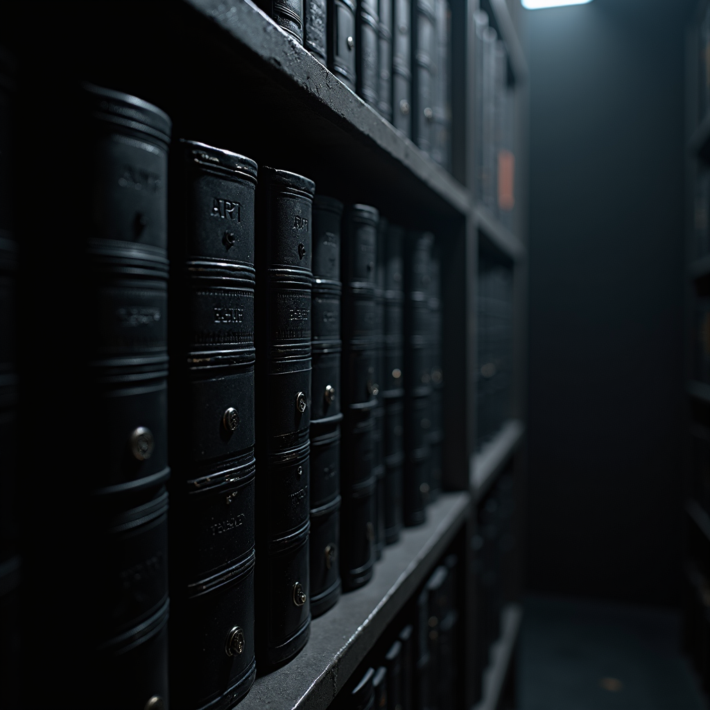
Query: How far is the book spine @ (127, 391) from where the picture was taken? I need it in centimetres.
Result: 48.9 centimetres or so.
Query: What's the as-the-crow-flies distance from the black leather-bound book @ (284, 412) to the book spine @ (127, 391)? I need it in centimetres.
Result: Close to 11.2 centimetres.
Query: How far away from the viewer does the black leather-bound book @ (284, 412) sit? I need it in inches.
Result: It's about 22.6 inches away.
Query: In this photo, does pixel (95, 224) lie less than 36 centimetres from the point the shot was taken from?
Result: no
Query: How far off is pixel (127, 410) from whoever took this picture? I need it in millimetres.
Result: The camera is 489 millimetres from pixel (127, 410).
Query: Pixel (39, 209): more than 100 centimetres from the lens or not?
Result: no
